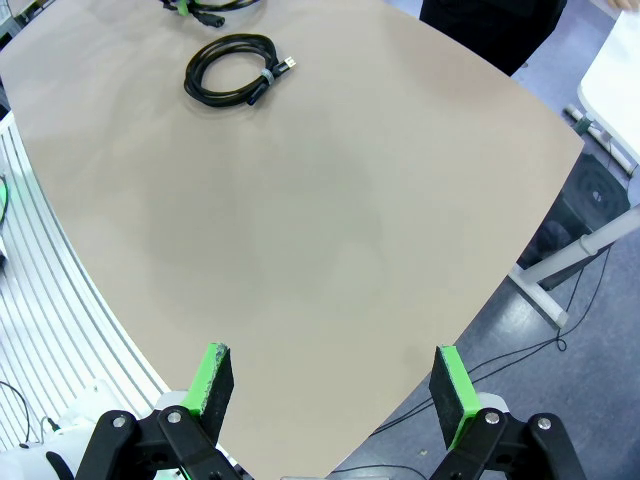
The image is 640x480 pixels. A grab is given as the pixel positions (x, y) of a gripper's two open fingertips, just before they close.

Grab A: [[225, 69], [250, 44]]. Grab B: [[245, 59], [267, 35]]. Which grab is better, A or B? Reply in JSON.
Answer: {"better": "B", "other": "too_narrow"}

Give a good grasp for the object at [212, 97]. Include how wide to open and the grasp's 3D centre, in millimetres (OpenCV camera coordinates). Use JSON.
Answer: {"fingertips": [[256, 64], [284, 55]], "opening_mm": 41, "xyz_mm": [-71, -264, 457]}

